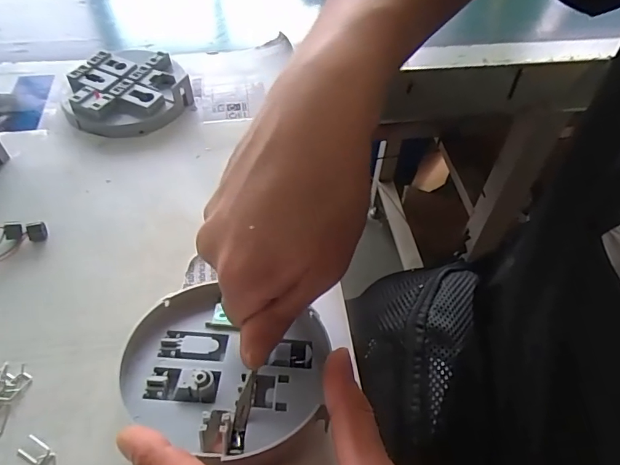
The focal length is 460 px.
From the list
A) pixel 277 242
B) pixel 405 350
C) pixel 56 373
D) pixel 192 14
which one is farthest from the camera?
pixel 192 14

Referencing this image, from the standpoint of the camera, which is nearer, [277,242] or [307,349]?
[277,242]

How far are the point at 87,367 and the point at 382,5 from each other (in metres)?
0.246

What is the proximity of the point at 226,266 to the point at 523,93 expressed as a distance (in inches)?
16.62

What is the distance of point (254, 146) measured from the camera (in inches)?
8.29

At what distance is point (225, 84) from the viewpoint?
1.464ft

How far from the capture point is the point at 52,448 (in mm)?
234

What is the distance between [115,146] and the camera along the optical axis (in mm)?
373

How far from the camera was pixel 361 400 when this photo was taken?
215 millimetres

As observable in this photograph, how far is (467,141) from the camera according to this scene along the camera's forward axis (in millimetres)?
770

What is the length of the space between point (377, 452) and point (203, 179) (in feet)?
0.760

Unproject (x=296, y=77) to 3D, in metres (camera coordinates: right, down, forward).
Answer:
(-0.006, -0.068, 0.203)

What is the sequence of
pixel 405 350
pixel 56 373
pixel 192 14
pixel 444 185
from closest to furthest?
pixel 56 373 < pixel 405 350 < pixel 192 14 < pixel 444 185

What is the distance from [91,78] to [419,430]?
37.6cm

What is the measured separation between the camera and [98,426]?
0.792 feet

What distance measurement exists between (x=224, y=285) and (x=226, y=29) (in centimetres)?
94.4

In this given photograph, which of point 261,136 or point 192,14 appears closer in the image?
point 261,136

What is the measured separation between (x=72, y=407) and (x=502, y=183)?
0.556 m

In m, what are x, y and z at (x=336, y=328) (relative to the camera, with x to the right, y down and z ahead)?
(0.016, 0.058, 0.280)

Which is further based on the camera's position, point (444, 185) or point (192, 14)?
point (444, 185)

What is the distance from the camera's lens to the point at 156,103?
0.378 m

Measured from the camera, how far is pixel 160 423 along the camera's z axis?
218 millimetres

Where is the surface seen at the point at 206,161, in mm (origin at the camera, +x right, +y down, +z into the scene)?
(-82, -56, 366)
